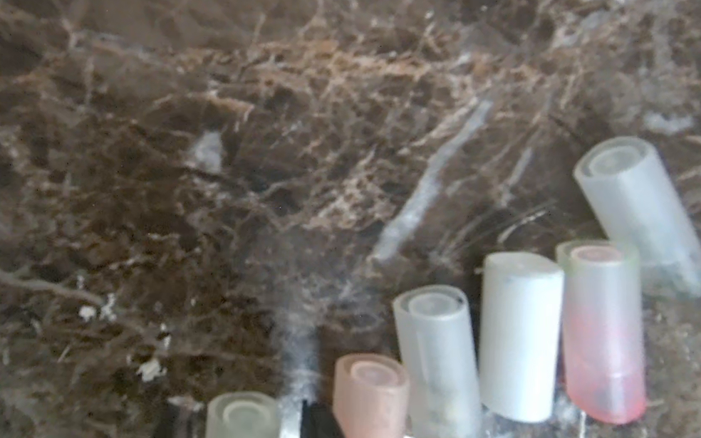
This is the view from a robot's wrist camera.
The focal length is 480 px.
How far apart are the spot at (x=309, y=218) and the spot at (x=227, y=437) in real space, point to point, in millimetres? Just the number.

45

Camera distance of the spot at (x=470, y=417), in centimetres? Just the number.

11.3

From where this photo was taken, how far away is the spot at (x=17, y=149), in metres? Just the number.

0.078

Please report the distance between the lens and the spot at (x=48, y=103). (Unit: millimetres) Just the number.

78

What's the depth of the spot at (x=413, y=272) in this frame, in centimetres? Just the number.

11.7

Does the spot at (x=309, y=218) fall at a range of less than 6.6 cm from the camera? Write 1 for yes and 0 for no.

0

